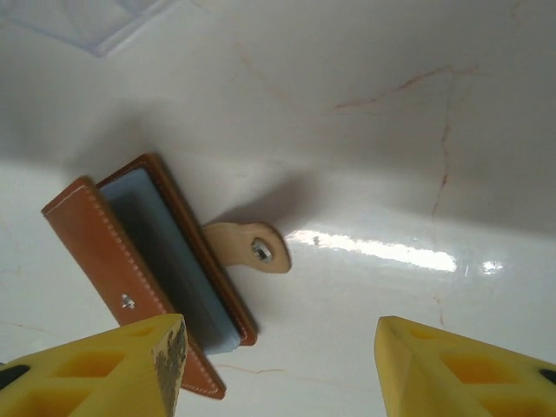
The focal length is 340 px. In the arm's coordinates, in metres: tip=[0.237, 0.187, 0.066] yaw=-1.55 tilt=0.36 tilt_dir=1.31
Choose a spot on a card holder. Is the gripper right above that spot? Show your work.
Card holder: pixel (130, 269)
Spot straight below the gripper: (323, 247)
Error right in the picture ≈ -0.066 m
Error up in the picture ≈ -0.004 m
Picture right, in the arm's axes = (cos(yaw), sin(yaw)) = (cos(-1.55), sin(-1.55)) = (0.021, -1.000)
Picture up, in the arm's axes = (-sin(yaw), cos(yaw)) = (1.000, 0.021)
Move = error right × picture right + error up × picture up = -0.066 × (0.021, -1.000) + (-0.004) × (1.000, 0.021) = (-0.005, 0.066) m
Goal = tip + move = (0.237, 0.187) + (-0.005, 0.066) = (0.232, 0.253) m
Length of the move = √((-0.005)² + 0.066²) = 0.066 m
Lined up (within 0.02 m)? 0.066 ≥ 0.02, so no
